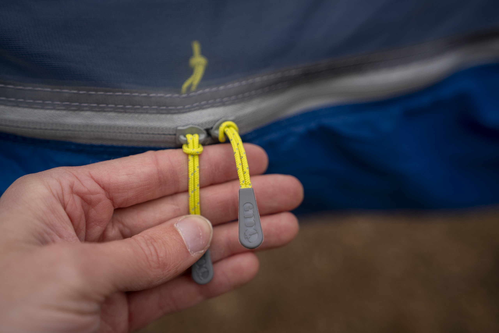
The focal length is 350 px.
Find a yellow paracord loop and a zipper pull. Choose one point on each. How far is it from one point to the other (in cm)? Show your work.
Yellow paracord loop: at (193, 171), depth ≈ 17.7 cm
Zipper pull: at (194, 207), depth ≈ 18.1 cm
Difference in the image plane ≈ 1.8 cm
Depth difference = 18.1 - 17.7 = 0.4 cm
Total distance = sqrt(difference in the image plane^2 + depth difference^2) = sqrt(1.8^2 + 0.4^2) = 1.8 cm
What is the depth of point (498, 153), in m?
0.228
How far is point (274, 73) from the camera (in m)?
0.186
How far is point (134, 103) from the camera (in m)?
0.168
